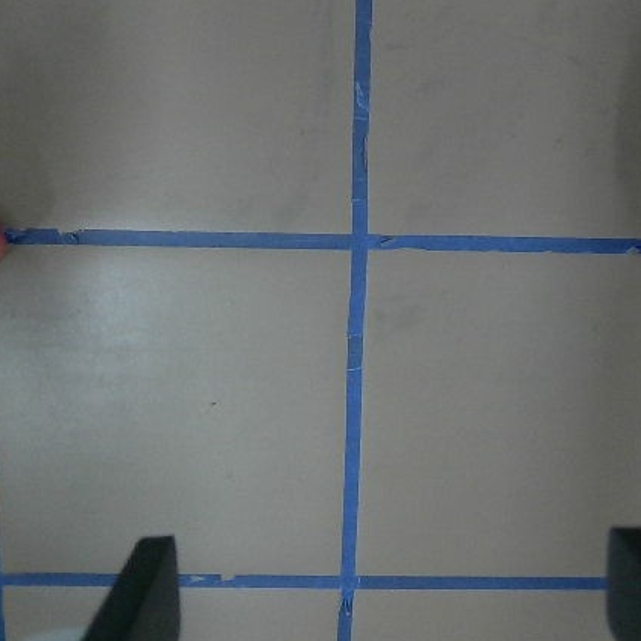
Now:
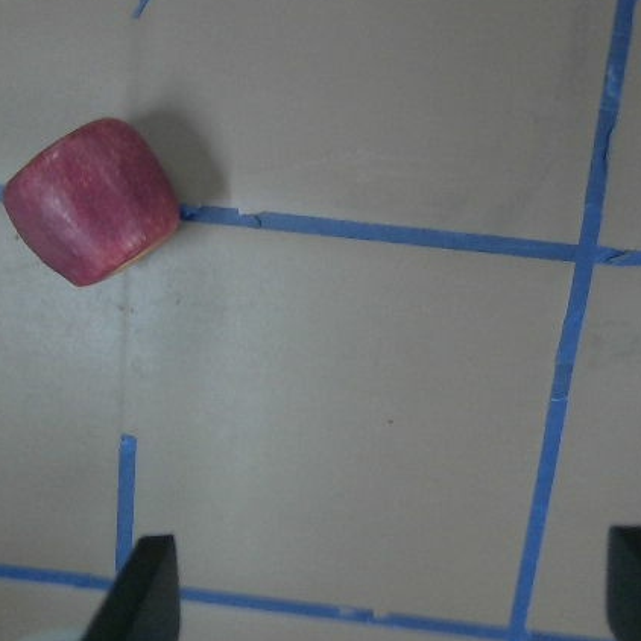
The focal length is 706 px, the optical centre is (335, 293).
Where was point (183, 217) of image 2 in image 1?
[9, 241]
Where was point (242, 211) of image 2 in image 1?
[61, 231]
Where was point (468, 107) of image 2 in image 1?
[243, 126]
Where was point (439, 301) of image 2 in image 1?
[242, 293]
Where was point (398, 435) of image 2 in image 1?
[222, 414]
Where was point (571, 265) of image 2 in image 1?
[349, 252]
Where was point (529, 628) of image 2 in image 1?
[358, 574]
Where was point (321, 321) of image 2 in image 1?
[142, 320]
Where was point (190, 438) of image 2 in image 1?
[39, 436]
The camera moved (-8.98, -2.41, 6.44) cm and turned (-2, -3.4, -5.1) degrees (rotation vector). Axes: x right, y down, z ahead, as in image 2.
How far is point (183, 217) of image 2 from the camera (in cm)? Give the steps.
Same point in image 1: (9, 241)
Lens distortion: small
Corrected for the turn = (9, 241) rotated by (2, 3.4, 5.1) degrees = (64, 191)
Disparity in x = 64 - 183 = -119 px
Pixels from centre = 64 - 335 = -271 px
Depth = (focal length * move right - pixels from centre * move ahead) / disparity = (706 * (-8.98) - (-271) * 6.44) / (-119) = (-6339.88 - (-1745.24)) / (-119) = -4594.64 / (-119) = 38.6 cm
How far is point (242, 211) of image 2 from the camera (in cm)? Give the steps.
Same point in image 1: (61, 231)
Lens distortion: small
Corrected for the turn = (61, 231) rotated by (2, 3.4, 5.1) degrees = (115, 186)
Disparity in x = 115 - 242 = -127 px
Pixels from centre = 115 - 335 = -220 px
Depth = (focal length * move right - pixels from centre * move ahead) / disparity = (706 * (-8.98) - (-220) * 6.44) / (-127) = (-6339.88 - (-1416.8)) / (-127) = -4923.08 / (-127) = 38.8 cm
